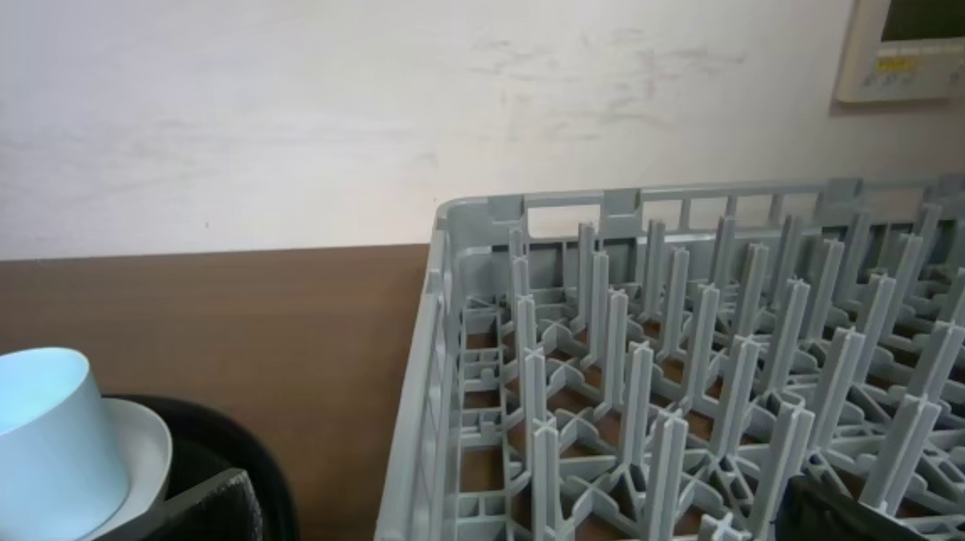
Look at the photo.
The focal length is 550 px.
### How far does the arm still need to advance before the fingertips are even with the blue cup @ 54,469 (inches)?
4.9in.

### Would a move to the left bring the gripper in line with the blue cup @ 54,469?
Yes.

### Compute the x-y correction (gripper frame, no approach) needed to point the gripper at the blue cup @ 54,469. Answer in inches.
Left by 8.6in and down by 4.2in.

